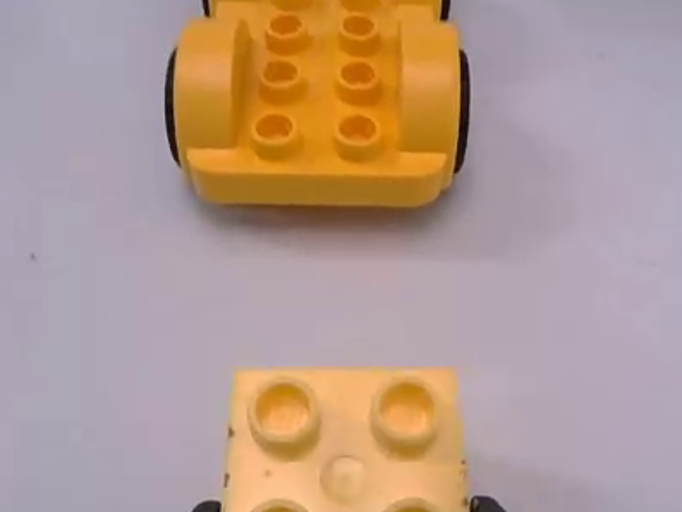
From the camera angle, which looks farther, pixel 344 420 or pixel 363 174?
pixel 363 174

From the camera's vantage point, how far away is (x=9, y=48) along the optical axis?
18.3 centimetres

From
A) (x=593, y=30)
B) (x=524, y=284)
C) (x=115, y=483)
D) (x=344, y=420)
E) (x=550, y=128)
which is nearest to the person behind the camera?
(x=344, y=420)

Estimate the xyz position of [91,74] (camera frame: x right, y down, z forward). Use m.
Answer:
(-0.064, -0.047, 0.177)

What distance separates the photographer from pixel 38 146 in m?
0.162

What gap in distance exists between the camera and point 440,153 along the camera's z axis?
0.430ft

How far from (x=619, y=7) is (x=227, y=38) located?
12.1 cm

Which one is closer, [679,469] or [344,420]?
[344,420]

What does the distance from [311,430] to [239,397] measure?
12 mm

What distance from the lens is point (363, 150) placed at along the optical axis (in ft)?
0.417

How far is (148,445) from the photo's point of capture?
0.389ft

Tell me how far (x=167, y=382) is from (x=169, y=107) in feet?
0.181

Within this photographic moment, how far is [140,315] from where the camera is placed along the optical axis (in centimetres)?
13.4

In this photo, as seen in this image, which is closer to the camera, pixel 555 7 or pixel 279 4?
pixel 279 4

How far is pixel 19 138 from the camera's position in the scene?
0.163 meters

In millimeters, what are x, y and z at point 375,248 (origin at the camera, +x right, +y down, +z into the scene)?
(7, -1, 144)

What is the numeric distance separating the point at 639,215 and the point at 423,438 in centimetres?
8.9

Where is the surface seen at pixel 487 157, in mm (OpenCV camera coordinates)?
(34, -23, 159)

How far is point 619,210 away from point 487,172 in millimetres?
30

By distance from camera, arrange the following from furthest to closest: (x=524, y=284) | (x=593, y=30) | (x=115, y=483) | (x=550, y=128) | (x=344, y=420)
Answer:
(x=593, y=30) > (x=550, y=128) > (x=524, y=284) > (x=115, y=483) > (x=344, y=420)

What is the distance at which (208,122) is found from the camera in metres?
0.130

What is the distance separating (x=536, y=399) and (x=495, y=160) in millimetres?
60

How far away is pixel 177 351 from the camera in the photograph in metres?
0.129
